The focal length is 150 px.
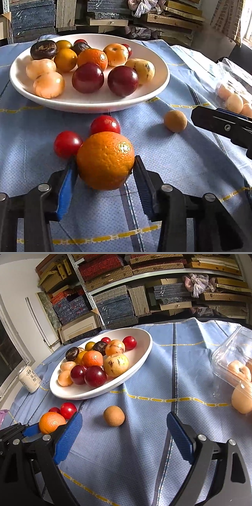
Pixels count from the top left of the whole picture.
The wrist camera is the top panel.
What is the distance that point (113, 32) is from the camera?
1203mm

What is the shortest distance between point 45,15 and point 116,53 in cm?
117.6

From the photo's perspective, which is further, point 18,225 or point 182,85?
point 182,85

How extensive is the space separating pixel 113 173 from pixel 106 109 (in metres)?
0.073

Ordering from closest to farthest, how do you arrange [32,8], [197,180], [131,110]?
1. [197,180]
2. [131,110]
3. [32,8]

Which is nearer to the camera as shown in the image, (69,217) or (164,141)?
(69,217)

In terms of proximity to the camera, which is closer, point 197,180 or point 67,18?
point 197,180

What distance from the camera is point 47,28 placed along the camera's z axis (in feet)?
3.083

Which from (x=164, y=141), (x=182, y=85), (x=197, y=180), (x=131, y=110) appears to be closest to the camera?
(x=197, y=180)

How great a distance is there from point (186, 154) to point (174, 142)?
2.1 centimetres

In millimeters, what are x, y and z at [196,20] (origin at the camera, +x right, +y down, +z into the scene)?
(827, -1118, 1214)

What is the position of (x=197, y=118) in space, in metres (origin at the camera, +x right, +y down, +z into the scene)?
(0.065, -0.006, 0.126)

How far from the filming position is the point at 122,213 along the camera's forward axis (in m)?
0.114

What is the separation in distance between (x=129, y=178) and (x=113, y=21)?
136.2 centimetres

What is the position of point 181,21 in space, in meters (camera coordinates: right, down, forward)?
(0.598, -1.025, 1.166)

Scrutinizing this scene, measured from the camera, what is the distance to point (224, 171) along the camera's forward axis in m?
0.158

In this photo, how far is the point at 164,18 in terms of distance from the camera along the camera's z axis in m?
1.097

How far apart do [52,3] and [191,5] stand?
4.574 feet

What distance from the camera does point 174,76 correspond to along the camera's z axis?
268mm

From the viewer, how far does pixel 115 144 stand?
0.106 metres

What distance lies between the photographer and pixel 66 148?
0.401ft

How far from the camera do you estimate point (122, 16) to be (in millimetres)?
1087

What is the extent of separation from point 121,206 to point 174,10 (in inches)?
62.40
